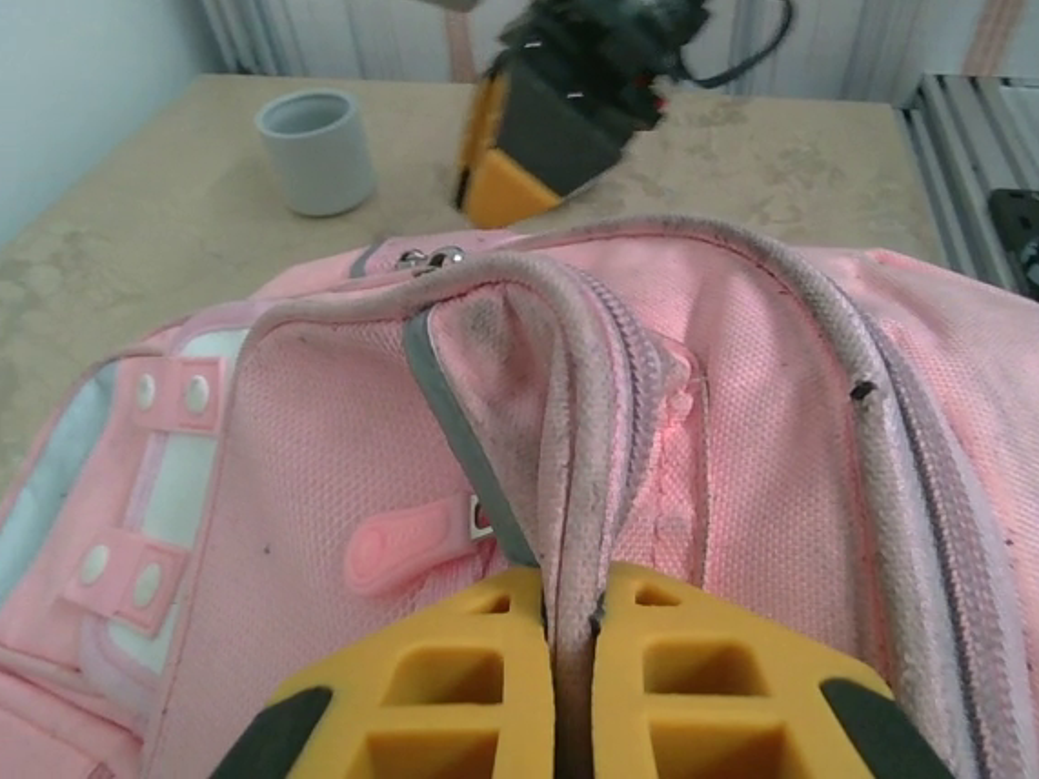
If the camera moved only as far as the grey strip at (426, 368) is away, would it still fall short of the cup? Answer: Yes.
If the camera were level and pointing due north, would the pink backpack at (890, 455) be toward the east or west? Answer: East.
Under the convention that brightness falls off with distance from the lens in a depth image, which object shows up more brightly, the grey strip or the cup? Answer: The grey strip.
